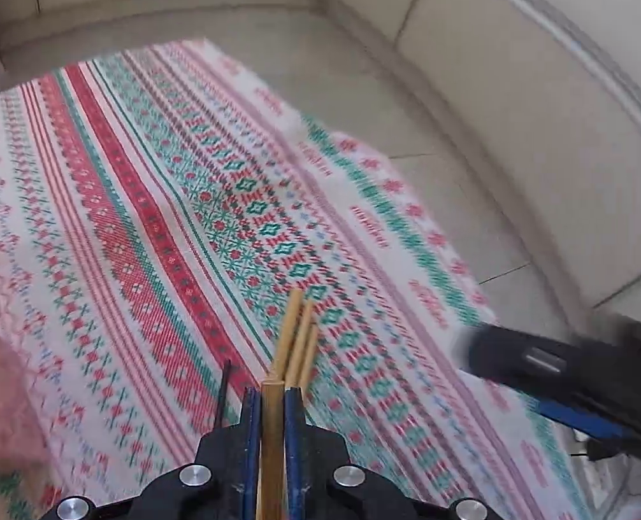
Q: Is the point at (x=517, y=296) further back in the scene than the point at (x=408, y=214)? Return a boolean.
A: true
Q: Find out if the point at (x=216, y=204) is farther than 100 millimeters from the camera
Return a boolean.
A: true
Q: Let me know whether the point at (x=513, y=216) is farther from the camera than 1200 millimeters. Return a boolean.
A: false
